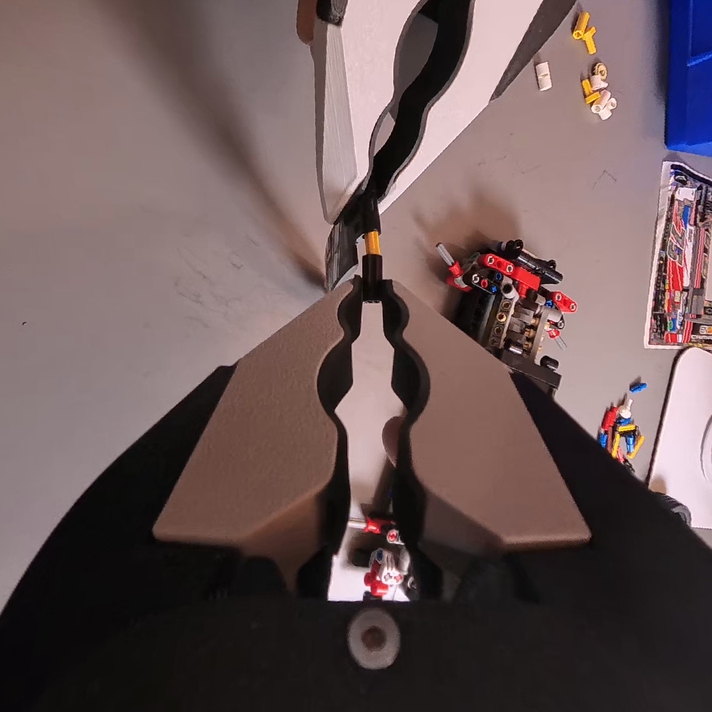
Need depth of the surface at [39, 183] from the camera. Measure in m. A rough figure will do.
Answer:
0.19m
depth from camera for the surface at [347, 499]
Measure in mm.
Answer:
88mm
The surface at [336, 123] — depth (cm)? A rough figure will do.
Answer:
13cm
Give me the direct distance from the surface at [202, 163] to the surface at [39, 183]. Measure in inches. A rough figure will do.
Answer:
3in
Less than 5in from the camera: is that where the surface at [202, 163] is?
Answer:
no
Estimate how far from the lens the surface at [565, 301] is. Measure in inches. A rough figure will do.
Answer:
12in
